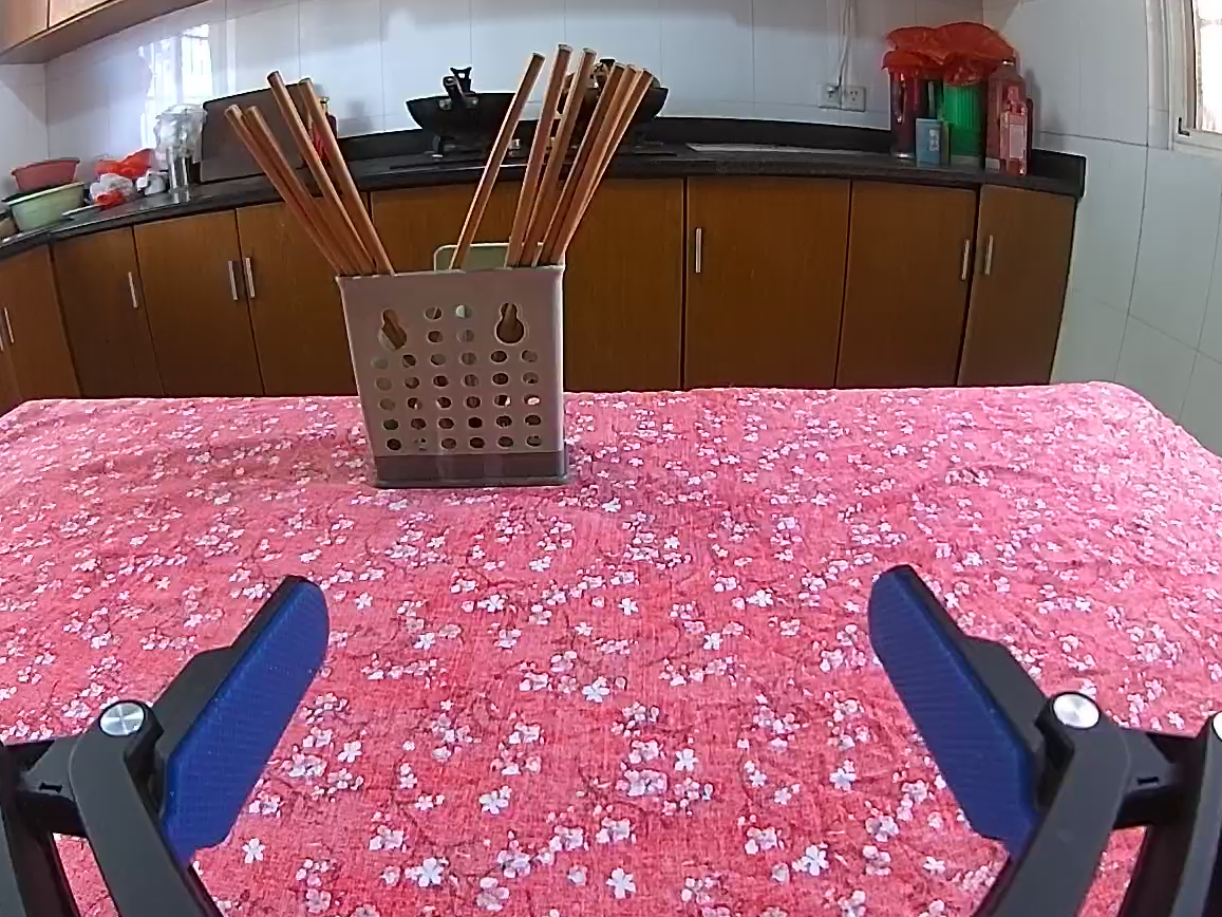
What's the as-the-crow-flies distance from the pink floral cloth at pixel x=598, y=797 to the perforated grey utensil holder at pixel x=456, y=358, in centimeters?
25.7 cm
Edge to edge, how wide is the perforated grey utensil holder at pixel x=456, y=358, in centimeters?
12.8 cm
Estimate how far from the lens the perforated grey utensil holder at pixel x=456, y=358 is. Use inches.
15.0 in
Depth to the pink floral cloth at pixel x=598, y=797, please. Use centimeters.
20.7 cm
